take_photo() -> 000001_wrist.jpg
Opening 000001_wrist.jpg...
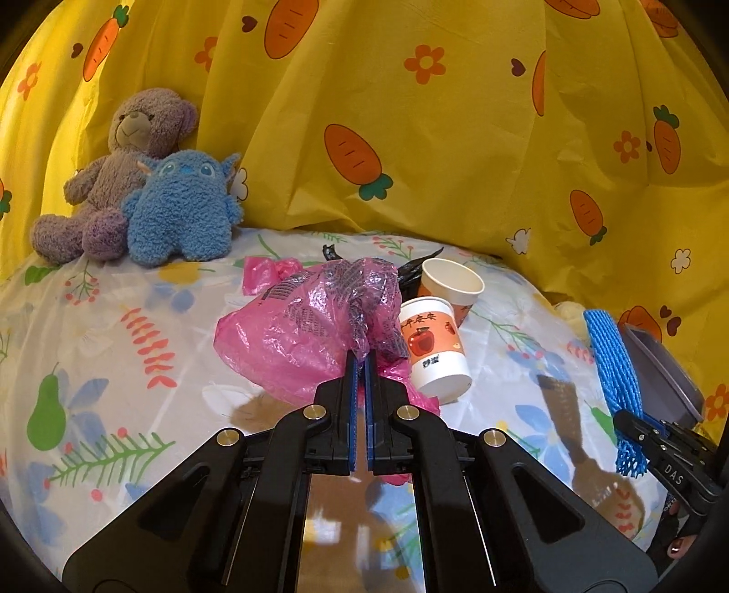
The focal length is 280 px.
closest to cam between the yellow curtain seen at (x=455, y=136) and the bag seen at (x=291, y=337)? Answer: The bag.
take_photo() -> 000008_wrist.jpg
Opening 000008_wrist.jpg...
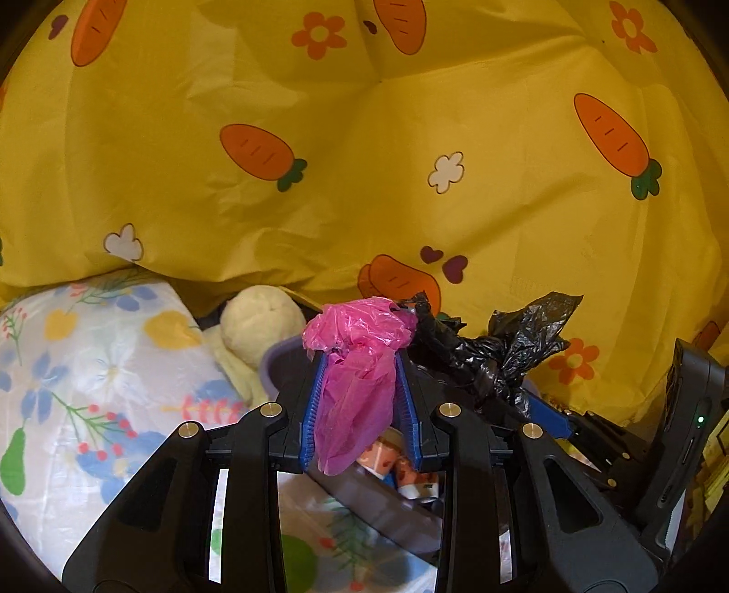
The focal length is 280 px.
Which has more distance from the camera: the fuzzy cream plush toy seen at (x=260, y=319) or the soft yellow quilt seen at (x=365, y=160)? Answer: The soft yellow quilt.
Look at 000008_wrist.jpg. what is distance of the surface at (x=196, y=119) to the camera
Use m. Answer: 0.294m.
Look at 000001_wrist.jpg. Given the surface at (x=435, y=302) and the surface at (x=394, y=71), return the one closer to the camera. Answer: The surface at (x=435, y=302).
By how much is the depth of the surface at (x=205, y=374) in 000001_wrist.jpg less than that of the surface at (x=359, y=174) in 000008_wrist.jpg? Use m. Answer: 0.266m.
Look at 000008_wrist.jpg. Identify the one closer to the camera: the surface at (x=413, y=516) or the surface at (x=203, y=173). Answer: The surface at (x=413, y=516).
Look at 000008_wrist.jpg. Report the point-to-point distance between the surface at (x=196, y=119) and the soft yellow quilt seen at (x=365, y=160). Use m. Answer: 0.297m.
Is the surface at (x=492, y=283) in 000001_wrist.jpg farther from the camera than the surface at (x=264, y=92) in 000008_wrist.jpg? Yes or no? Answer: Yes.
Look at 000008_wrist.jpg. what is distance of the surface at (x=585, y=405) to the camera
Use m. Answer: 0.304m.
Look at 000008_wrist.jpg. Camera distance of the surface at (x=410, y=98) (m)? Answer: 0.378m.
